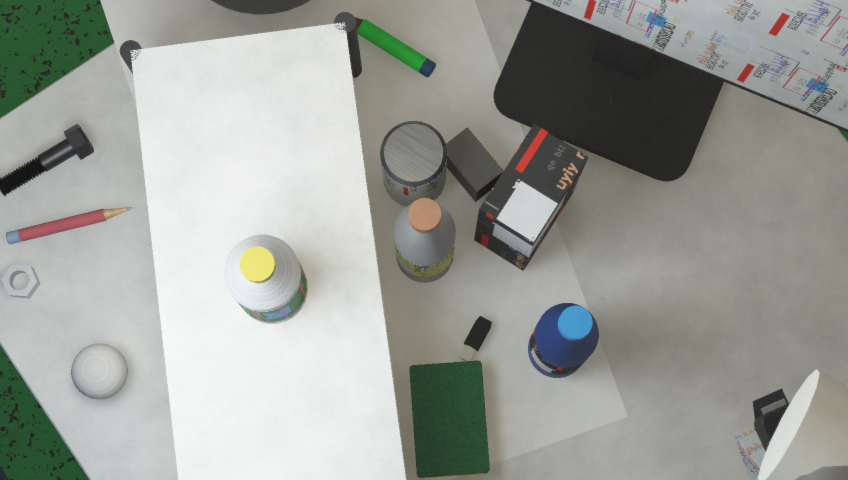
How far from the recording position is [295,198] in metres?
1.66

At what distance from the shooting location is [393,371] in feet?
5.91

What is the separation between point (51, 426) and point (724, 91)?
1156 millimetres

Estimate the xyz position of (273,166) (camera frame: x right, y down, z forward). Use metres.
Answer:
(-0.143, -0.070, 1.661)

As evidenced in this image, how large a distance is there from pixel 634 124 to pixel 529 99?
0.371 ft

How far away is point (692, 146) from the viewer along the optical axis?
1.83 metres

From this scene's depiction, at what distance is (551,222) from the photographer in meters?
1.75

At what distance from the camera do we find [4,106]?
258.4cm

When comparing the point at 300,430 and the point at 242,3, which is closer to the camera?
the point at 300,430

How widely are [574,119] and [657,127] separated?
8.7 centimetres

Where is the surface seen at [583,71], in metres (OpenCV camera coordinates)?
(0.168, -0.178, 1.843)

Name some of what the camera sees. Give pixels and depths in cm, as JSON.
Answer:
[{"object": "plug", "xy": [475, 338], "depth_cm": 179.2}, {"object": "bottle", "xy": [563, 340], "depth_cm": 161.0}]

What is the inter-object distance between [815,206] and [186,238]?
660mm

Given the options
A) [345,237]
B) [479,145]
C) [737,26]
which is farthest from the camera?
[479,145]

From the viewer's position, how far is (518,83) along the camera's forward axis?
6.039 ft

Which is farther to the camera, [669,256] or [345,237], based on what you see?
[669,256]

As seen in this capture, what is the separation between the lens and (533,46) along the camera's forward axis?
184.7 cm

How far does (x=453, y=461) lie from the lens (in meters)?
1.75
